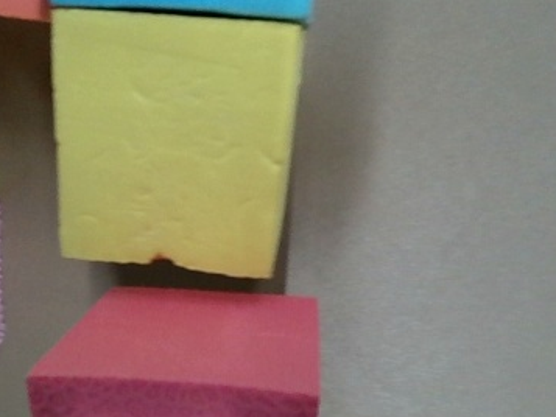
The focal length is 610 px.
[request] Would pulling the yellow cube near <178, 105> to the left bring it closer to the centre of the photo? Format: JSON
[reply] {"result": "no"}
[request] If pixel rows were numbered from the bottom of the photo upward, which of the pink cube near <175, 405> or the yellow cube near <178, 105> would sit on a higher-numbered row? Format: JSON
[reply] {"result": "the yellow cube"}
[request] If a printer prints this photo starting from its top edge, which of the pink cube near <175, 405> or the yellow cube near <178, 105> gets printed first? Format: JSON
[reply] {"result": "the yellow cube"}
